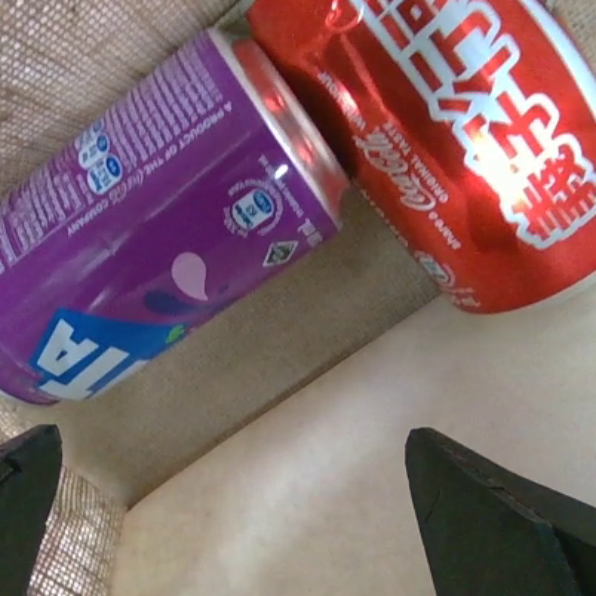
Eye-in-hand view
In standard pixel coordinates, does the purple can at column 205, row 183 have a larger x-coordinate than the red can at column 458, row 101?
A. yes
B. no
B
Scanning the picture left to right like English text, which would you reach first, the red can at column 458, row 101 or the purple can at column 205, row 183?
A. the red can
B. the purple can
B
